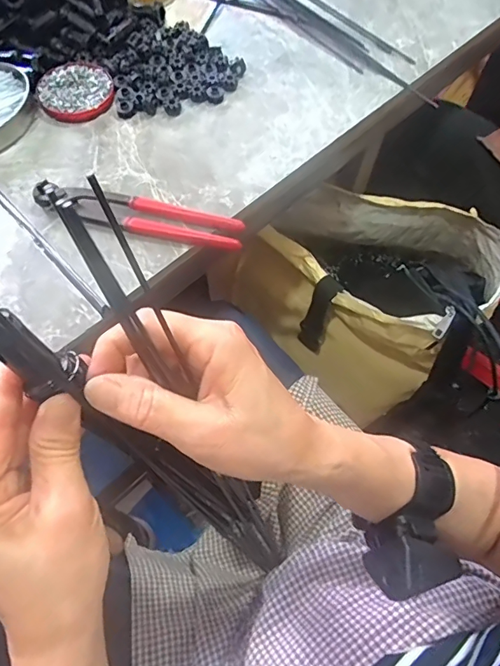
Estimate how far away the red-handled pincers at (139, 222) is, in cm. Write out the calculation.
Edge pixels: (32, 191), (241, 232)
Real size ≈ 20.3 cm
Size in the image = √((241 − 32)² + (232 − 191)²) = 213 px
Focal length ≈ 460 px
Distance from the camera = focal length × real size / size in the image = 460 × 20.3 / 213 = 43.8 cm
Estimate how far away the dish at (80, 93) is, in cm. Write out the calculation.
Edge pixels: (35, 93), (115, 93)
Real size ≈ 8.9 cm
Size in the image = 115 − 35 = 80 px
Distance from the camera = focal length × real size / size in the image = 460 × 8.9 / 80 = 51.2 cm
